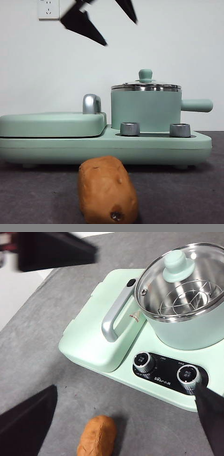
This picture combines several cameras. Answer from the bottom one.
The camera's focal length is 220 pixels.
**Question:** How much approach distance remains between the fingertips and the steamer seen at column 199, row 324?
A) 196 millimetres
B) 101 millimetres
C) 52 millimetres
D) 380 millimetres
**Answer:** A

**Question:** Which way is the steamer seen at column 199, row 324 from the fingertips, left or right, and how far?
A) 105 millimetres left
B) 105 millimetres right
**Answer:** B

